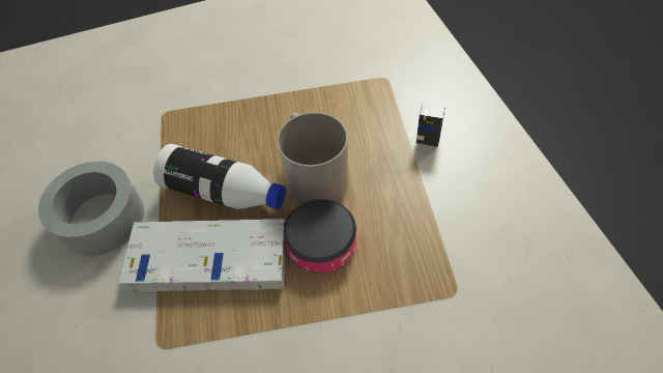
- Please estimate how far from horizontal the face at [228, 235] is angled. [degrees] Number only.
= 0
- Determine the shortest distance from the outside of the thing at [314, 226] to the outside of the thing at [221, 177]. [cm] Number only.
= 2
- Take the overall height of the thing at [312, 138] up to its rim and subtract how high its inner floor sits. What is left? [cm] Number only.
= 8
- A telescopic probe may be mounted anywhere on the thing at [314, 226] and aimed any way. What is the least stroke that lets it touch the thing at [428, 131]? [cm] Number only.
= 15
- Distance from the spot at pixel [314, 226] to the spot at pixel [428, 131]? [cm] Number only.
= 21
